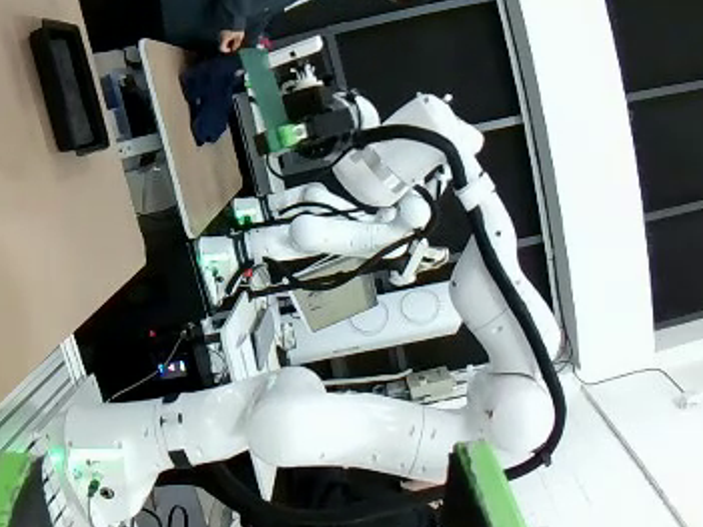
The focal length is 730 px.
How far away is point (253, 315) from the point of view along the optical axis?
2.507 meters

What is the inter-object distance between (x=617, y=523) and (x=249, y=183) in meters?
2.514

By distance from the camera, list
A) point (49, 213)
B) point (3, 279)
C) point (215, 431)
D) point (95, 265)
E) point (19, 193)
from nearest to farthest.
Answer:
point (3, 279) → point (19, 193) → point (49, 213) → point (95, 265) → point (215, 431)

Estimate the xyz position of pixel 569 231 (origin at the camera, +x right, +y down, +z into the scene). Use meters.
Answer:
(1.472, -0.211, 4.743)

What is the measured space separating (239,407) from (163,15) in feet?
4.868

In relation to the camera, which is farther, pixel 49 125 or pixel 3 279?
pixel 49 125

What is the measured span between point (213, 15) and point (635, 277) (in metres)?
3.736

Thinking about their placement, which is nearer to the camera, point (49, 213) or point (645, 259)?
point (49, 213)

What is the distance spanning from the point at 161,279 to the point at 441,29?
3.309m

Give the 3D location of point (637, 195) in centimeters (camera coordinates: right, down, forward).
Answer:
(196.3, -45.4, 469.5)

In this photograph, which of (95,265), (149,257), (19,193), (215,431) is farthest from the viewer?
(149,257)

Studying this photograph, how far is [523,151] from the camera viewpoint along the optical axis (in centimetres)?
488.9

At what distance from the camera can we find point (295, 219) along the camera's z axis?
81.80 inches

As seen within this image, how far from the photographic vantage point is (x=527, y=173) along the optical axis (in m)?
4.929

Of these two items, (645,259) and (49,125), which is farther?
(645,259)

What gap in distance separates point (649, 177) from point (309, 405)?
14.772 feet

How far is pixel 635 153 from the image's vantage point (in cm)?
478.8

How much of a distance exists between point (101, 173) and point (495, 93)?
4109 mm

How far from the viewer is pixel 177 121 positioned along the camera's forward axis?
2046 mm

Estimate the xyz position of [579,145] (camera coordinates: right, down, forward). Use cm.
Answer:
(151.7, -76.6, 460.2)

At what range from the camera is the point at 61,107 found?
866mm

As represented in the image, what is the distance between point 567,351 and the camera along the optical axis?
16.825ft

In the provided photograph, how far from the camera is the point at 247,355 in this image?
2.300 metres
